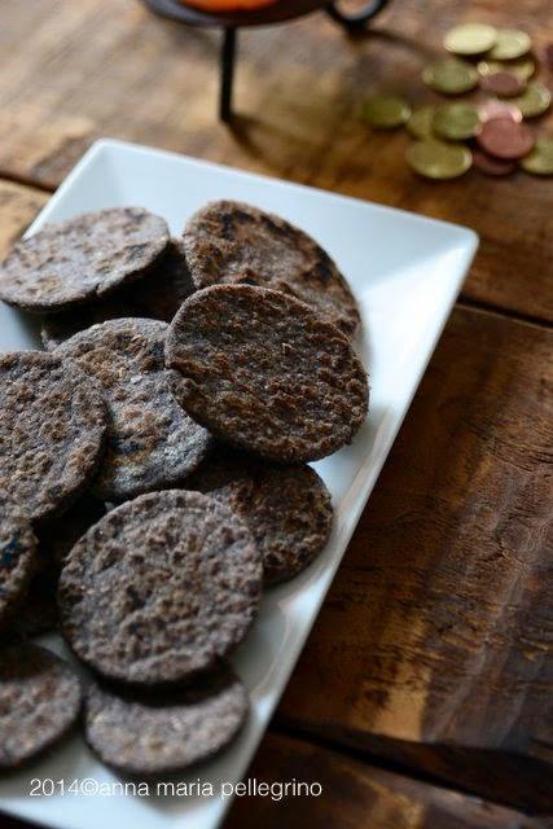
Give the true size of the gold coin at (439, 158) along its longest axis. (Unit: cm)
2.4 centimeters, roughly.
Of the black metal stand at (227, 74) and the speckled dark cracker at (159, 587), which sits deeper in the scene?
The black metal stand sits farther back.
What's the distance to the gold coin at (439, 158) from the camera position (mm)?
Looks like 606 millimeters.
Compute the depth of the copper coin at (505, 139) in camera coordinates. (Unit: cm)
61.2 centimeters from the camera.
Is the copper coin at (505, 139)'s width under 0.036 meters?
Yes
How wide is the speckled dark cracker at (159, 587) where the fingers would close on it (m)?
Close to 0.056 meters.
